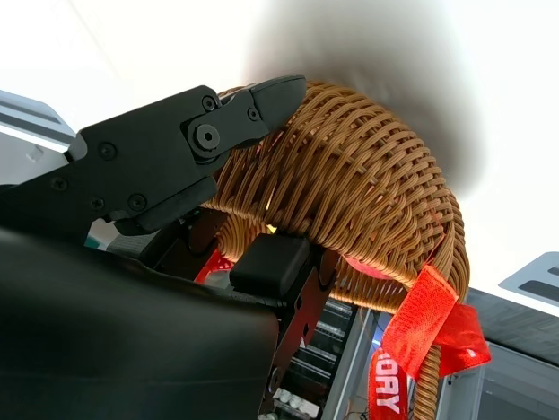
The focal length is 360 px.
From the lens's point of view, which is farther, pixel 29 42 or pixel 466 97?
pixel 29 42

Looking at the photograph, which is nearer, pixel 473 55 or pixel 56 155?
pixel 473 55

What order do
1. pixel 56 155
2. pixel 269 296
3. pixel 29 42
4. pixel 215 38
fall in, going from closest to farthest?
1. pixel 269 296
2. pixel 215 38
3. pixel 29 42
4. pixel 56 155

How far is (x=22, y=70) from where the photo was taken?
32.9cm

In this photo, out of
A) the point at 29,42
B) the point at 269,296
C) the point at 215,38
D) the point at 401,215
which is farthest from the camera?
the point at 29,42

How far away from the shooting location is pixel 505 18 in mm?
138

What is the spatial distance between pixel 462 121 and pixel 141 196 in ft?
0.581

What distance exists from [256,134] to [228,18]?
0.418 ft

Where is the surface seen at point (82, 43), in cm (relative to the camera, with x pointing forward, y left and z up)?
(25.7, 14.4, 12.2)

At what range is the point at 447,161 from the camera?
0.729 ft

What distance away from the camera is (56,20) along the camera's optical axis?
0.245 meters

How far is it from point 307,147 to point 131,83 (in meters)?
0.209

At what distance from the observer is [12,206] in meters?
0.065

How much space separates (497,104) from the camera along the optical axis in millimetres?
173

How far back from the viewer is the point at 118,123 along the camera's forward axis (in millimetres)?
75

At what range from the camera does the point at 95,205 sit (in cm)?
7.2

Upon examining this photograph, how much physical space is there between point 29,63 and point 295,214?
1.060 feet

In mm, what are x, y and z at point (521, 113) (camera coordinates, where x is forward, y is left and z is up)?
(172, -119, 47)

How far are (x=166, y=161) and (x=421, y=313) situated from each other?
115 millimetres

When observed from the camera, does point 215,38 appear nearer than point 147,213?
No

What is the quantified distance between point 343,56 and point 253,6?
2.04 inches

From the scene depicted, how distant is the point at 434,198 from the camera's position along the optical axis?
0.149 metres

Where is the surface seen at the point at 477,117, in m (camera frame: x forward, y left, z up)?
(0.184, -0.104, 0.049)
